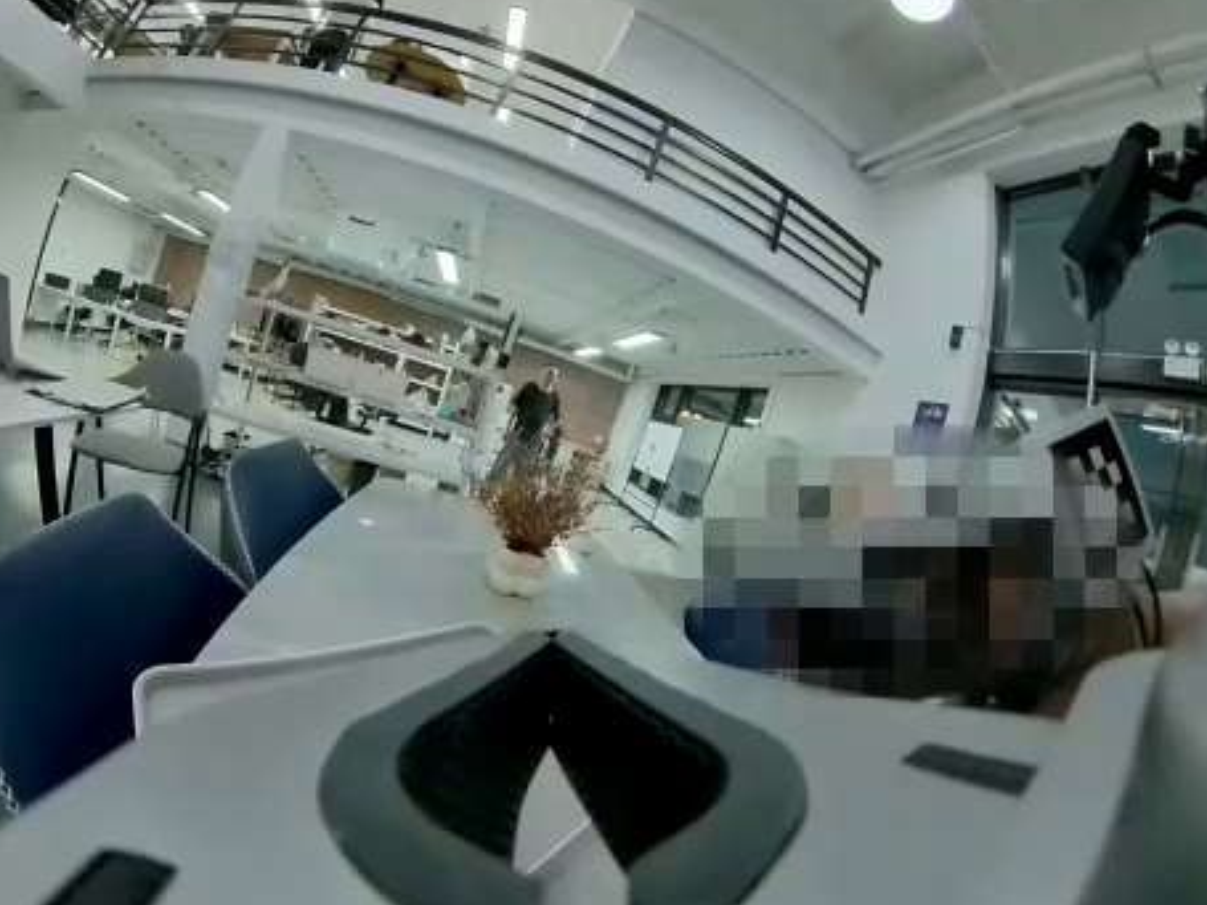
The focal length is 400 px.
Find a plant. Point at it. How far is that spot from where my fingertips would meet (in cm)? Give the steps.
Where the fingertips would meet: at (578, 624), depth: about 11.0 cm
Plant: at (539, 502), depth: about 60.3 cm
Forward = object depth - fingertip depth = 60.3 - 11.0 = 49.3 cm
Right of the fingertips: about -2.5 cm
Down from the fingertips: about 4.2 cm
Total distance = sqrt(forward^2 + right^2 + down^2) = sqrt(49.3^2 + (-2.5)^2 + 4.2^2) = 49.5 cm
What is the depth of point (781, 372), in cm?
447.6
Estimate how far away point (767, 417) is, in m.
4.561
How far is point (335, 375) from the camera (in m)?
2.419
